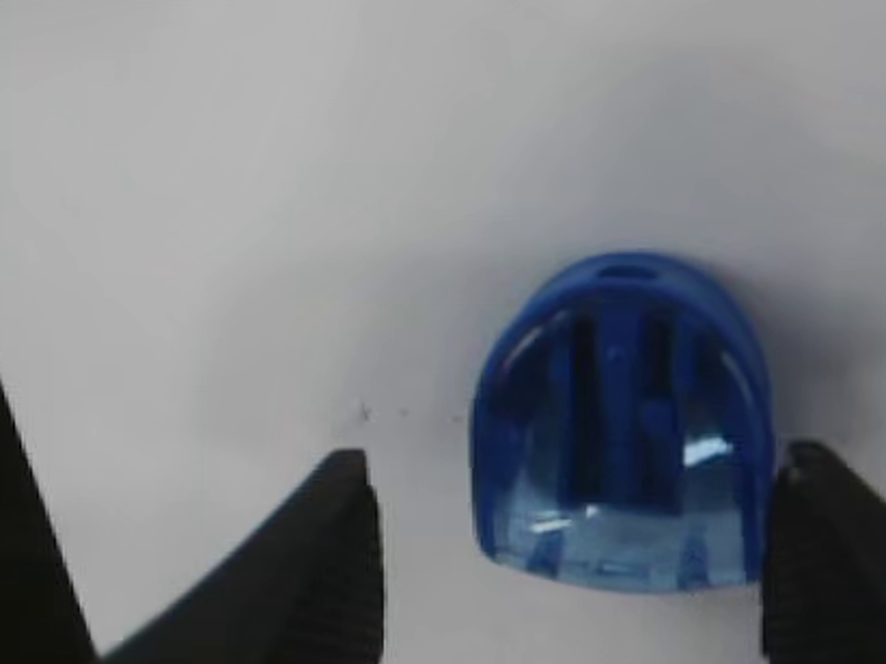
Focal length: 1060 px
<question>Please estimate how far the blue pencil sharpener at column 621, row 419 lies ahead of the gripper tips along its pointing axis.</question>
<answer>0.8 cm along the approach axis.</answer>
